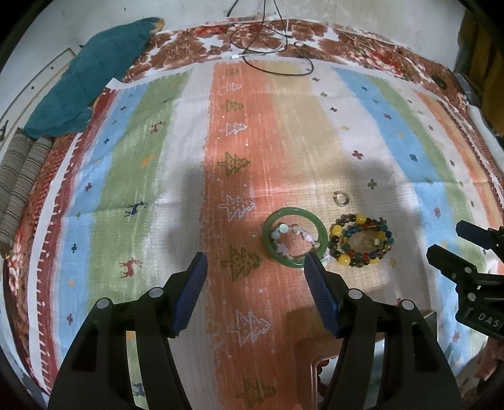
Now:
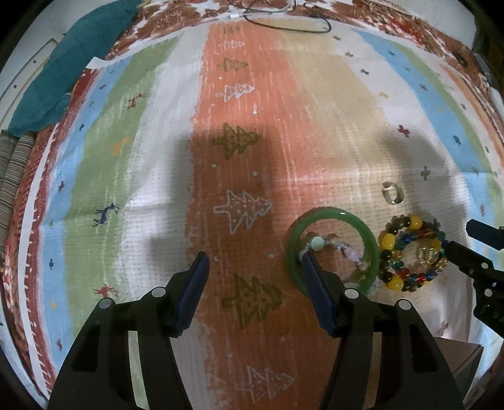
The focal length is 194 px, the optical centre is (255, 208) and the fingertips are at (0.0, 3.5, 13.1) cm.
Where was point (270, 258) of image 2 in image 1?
[253, 237]
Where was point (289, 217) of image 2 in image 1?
[266, 212]
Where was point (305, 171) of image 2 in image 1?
[277, 184]
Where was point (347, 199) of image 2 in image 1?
[306, 202]
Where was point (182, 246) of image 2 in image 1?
[197, 228]
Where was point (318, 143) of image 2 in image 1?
[288, 166]
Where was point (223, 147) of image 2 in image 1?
[225, 167]
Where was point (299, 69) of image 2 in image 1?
[281, 110]
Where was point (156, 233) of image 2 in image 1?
[178, 219]
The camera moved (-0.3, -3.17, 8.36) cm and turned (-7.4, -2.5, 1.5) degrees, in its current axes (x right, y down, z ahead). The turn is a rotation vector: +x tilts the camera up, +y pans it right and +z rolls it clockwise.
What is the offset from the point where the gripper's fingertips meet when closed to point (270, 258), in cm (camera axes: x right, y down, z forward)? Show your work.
Same point in image 1: (253, 237)
Lens distortion: small
Without the rotation = (253, 237) rotated by (7.4, 2.5, -1.5) degrees = (262, 212)
Shift in y = 212 - 258 = -46 px
Pixels from centre = 212 - 208 = 4 px
Depth = (focal length × move down - pixels from centre × move ahead) / shift = (194 × (-3.17) - 4 × 8.36) / (-46) = (-614.98 - 33.44) / (-46) = -648.42 / (-46) = 14.1 cm
Right of the camera ≈ 1.1 cm
Down from the camera ≈ 3.8 cm
Offset = (right, down, depth) - fingertips = (1.1, 3.8, 14.1) - (0.0, 3.5, 13.1) = (1.1, 0.3, 1.0) cm
Is that point where the fingertips would close? maybe
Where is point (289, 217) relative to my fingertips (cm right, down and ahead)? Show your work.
Same point in image 1: (266, 212)
Lens distortion: small
Without the rotation = (266, 212) rotated by (7.4, 2.5, -1.5) degrees = (274, 186)
Shift in y = 186 - 217 = -31 px
Pixels from centre = 186 - 208 = -22 px
Depth = (focal length × move down - pixels from centre × move ahead) / shift = (194 × (-3.17) - (-22) × 8.36) / (-31) = (-614.98 - (-183.92)) / (-31) = -431.06 / (-31) = 13.9 cm
Right of the camera = (x - centre x) × depth / focal length = (289 - 255) × 13.9 / 194 = 2.4 cm
Down from the camera = (y - centre y) × depth / focal length = (217 - 208) × 13.9 / 194 = 0.6 cm
Offset = (right, down, depth) - fingertips = (2.4, 0.6, 13.9) - (0.0, 3.5, 13.1) = (2.4, -2.9, 0.8) cm
Is that point where the fingertips would close? no
